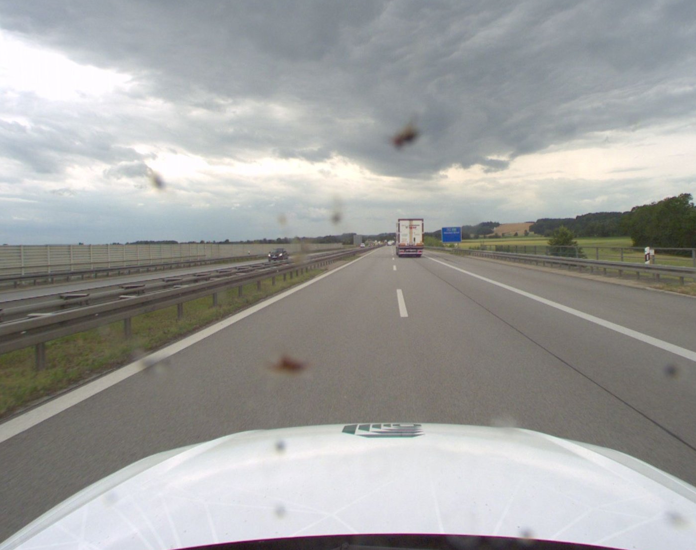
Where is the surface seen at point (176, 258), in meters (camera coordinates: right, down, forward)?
(-15.73, -1.60, 45.80)

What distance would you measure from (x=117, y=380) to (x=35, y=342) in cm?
97

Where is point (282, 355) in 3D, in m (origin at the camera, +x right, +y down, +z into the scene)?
(-0.88, 1.08, 6.88)

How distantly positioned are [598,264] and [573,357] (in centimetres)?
1533

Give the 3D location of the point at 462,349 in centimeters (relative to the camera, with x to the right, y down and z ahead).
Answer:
(163, 103, 681)

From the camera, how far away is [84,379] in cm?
600

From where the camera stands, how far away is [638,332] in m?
7.90

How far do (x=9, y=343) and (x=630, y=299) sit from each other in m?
12.9

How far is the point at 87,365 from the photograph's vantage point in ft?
21.1

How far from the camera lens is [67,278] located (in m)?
30.7

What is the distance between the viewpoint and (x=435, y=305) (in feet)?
38.7

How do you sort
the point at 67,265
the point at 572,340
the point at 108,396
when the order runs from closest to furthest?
the point at 108,396
the point at 572,340
the point at 67,265

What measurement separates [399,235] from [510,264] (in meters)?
16.9

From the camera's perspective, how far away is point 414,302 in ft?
40.8

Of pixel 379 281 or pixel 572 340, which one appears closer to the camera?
pixel 572 340

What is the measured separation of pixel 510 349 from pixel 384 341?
191cm

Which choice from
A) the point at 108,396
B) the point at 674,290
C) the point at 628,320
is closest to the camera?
the point at 108,396

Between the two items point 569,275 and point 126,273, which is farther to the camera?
point 126,273

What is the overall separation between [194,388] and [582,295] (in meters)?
11.7

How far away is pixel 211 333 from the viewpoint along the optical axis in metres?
8.67

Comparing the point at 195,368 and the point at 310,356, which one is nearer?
the point at 195,368

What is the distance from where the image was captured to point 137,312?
7.92 metres

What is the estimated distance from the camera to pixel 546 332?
803cm
